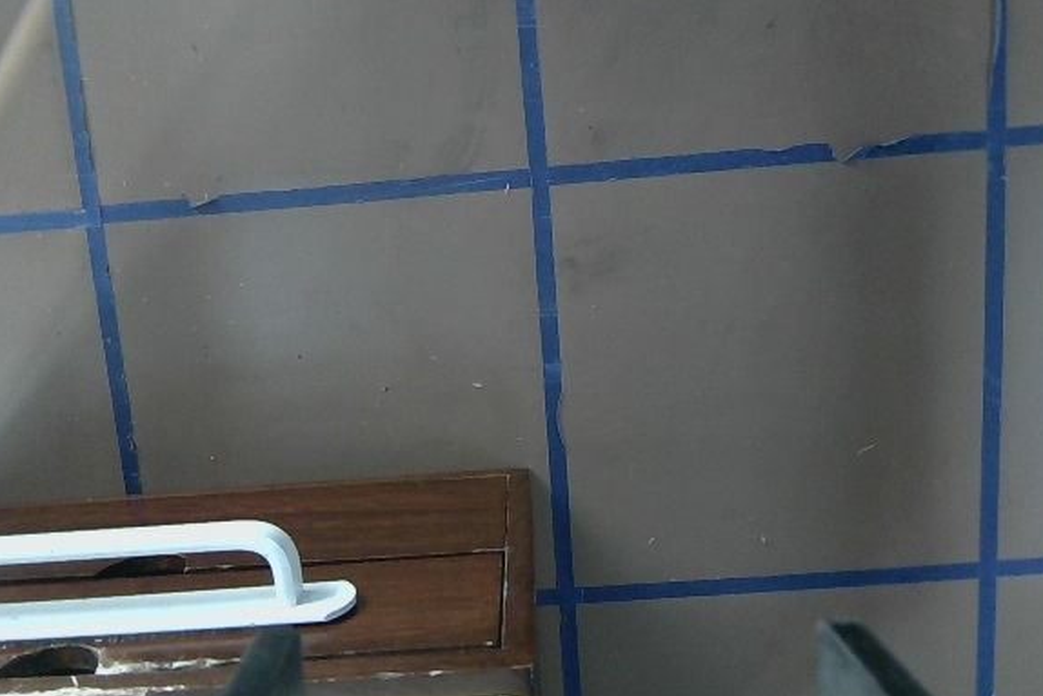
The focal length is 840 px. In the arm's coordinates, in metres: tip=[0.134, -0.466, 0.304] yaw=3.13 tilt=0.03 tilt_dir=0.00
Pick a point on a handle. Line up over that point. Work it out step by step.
Handle: at (242, 535)
Going straight down, the gripper lands at: (536, 384)
Offset right in the image: about -0.121 m
Offset up in the image: about -0.038 m
Image right, in the arm's axes = (cos(yaw), sin(yaw)) = (cos(3.13), sin(3.13)) = (-1.000, 0.012)
Image up, in the arm's axes = (-sin(yaw), cos(yaw)) = (-0.012, -1.000)
Move = offset right * image right + offset up * image up = -0.121 * (-1.000, 0.012) + (-0.038) * (-0.012, -1.000) = (0.121, 0.037) m
Target = tip + move = (0.134, -0.466) + (0.121, 0.037) = (0.255, -0.429) m
Length of the move = sqrt(0.121^2 + 0.037^2) = 0.127 m
Lined up already (within 0.02 m)? 0.127 >= 0.02, so no
